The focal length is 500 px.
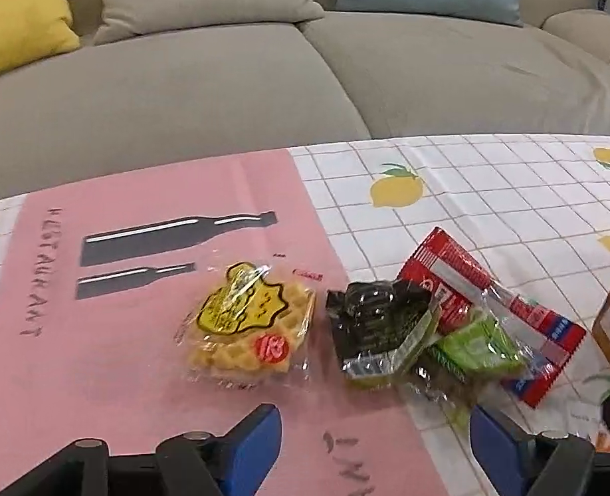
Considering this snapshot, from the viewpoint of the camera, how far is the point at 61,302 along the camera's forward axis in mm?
362

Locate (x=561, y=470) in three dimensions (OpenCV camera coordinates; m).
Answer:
(0.047, 0.041, 0.076)

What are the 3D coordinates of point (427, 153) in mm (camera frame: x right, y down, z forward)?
(137, -109, 546)

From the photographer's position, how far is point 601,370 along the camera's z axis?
0.31 metres

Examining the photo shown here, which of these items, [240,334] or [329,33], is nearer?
[240,334]

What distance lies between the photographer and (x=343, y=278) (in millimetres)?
382

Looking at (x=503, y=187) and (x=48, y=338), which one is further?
(x=503, y=187)

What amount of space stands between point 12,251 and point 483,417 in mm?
436

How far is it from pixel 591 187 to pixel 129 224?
1.650 ft

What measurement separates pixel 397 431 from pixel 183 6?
2.794 feet

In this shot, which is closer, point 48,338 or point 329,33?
point 48,338

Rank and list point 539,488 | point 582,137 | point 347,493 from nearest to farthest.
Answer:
point 539,488, point 347,493, point 582,137

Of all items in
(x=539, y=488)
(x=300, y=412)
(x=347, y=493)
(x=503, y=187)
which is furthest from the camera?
(x=503, y=187)

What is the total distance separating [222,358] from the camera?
293 mm

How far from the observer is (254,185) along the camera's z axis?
48.4 cm

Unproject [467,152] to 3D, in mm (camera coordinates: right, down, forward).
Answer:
(187, -115, 554)

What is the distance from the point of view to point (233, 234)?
16.70 inches

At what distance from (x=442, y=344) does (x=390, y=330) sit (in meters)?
0.04

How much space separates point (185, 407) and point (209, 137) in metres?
0.36

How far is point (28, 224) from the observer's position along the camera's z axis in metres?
0.44

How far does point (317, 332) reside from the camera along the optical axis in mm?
341

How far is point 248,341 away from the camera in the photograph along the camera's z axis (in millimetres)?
294

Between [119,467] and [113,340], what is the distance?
10.37 inches
